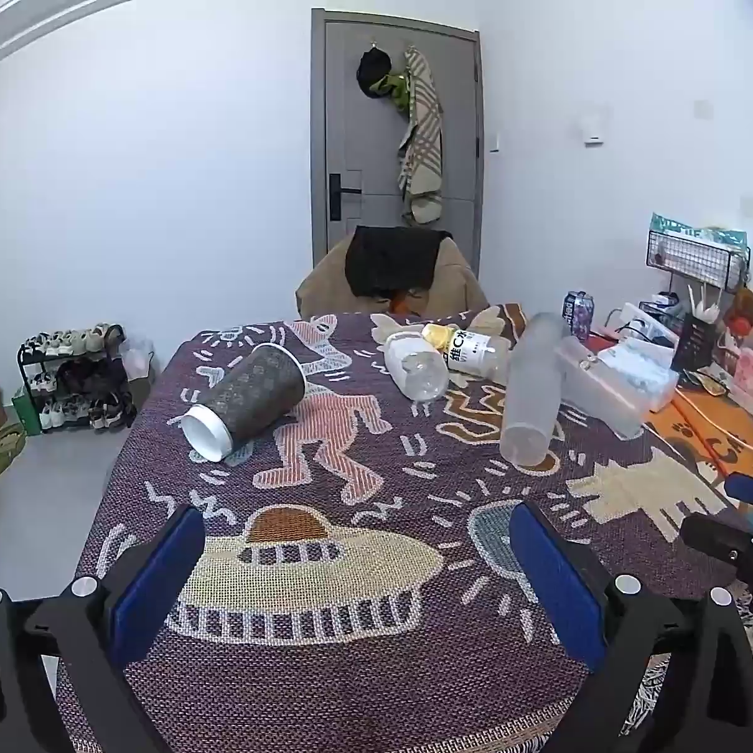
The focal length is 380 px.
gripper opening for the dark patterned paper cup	0.073 m.
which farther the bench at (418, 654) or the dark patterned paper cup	The dark patterned paper cup.
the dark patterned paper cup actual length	0.155 m.
